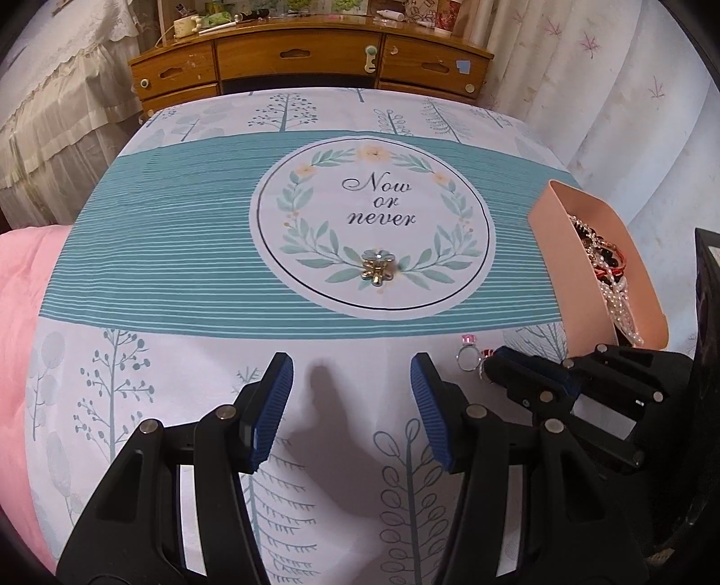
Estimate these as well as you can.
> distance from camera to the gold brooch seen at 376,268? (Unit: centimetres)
About 18.2 centimetres.
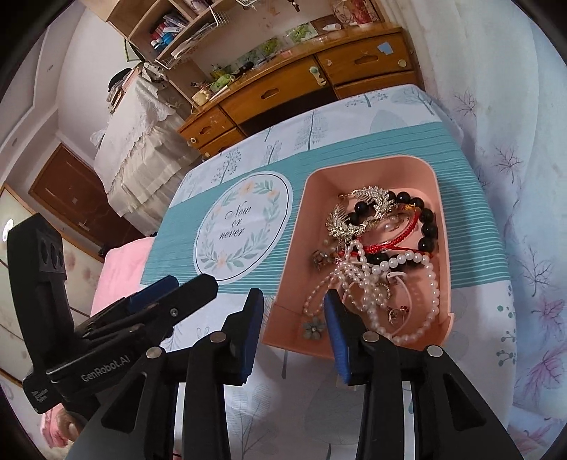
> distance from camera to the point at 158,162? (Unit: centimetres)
About 112.8 centimetres.
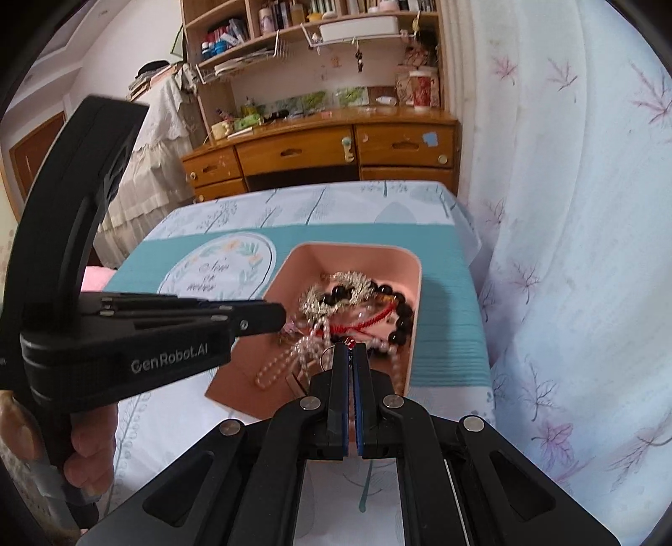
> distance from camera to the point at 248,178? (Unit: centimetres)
About 99.8 centimetres.
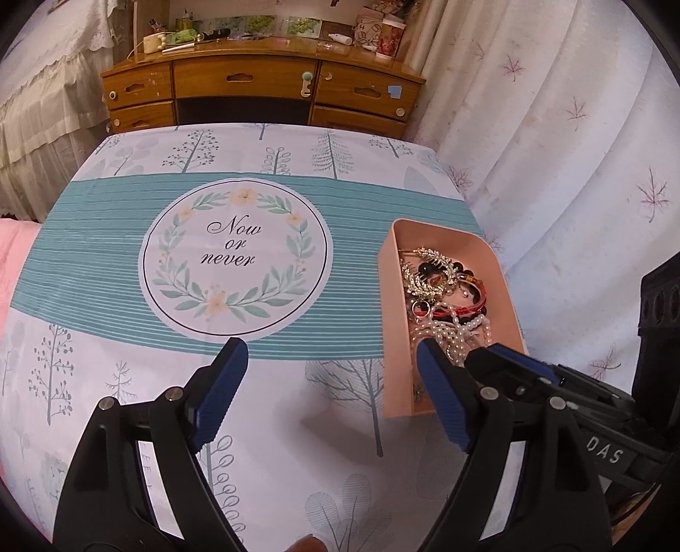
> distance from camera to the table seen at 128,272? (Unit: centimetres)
About 20.8 centimetres.
